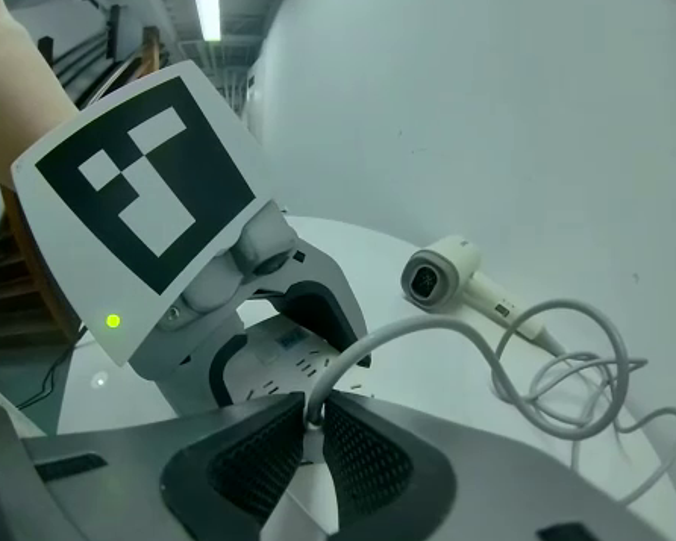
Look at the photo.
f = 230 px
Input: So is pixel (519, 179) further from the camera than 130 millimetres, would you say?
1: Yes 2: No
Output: 1
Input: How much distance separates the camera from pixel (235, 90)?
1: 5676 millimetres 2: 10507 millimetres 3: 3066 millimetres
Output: 3
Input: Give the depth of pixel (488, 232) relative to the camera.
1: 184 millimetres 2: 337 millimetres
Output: 2
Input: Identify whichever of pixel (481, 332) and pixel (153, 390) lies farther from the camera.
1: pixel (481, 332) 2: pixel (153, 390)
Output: 1
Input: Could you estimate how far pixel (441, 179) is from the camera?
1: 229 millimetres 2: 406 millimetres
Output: 2
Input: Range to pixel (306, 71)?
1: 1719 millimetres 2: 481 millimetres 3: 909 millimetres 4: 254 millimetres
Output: 3
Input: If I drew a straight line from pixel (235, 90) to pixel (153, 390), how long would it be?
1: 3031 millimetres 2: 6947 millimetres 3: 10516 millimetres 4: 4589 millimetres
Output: 4
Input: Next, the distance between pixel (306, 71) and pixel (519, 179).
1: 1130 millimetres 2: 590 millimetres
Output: 1
